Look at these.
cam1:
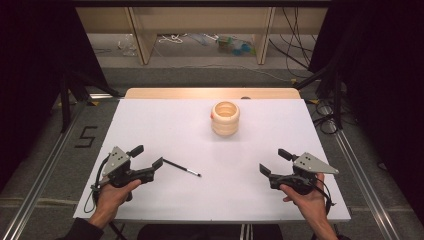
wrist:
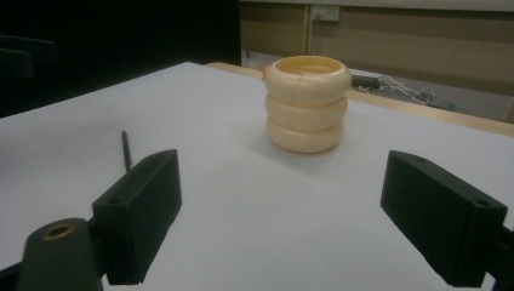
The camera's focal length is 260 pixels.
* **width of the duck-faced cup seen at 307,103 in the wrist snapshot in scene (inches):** 4
